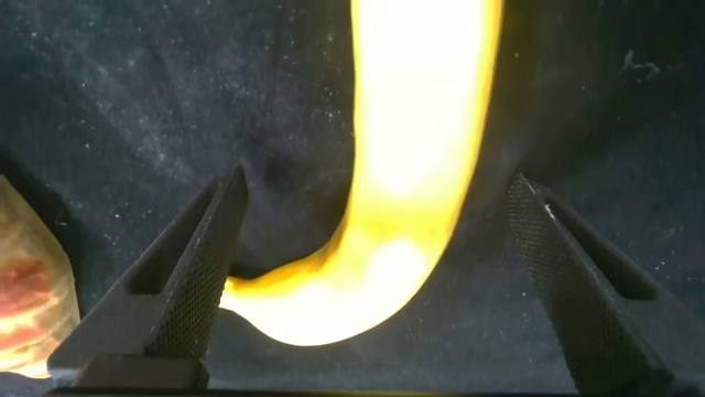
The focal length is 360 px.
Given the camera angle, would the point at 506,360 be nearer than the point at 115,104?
No

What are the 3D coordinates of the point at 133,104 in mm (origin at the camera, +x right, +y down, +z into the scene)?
(-74, -33, 121)

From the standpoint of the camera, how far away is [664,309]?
73 millimetres

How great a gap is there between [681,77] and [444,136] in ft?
0.223

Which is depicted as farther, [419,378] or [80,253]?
[419,378]

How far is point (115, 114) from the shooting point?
0.406 ft

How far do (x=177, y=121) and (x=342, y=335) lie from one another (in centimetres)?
10.4

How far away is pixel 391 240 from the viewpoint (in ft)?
0.402

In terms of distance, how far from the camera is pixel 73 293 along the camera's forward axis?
17.3 centimetres

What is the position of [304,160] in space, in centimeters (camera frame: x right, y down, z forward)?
(-1.6, -1.5, 12.7)

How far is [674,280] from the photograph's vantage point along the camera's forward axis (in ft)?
0.452

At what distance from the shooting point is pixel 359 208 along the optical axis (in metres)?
0.123

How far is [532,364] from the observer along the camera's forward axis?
176 mm

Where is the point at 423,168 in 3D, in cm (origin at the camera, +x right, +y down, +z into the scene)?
(2.2, -1.0, 10.7)

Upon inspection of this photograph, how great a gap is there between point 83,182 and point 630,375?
18.2 centimetres

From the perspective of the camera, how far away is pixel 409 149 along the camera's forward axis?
0.104 metres

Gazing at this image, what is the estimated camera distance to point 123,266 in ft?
0.551

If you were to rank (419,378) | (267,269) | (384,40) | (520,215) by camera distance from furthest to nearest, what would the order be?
(419,378)
(267,269)
(520,215)
(384,40)

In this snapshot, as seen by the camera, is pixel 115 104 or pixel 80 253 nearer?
pixel 115 104

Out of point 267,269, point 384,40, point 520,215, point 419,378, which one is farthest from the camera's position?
point 419,378

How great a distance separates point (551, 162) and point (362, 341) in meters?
0.121

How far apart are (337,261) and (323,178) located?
0.106 feet
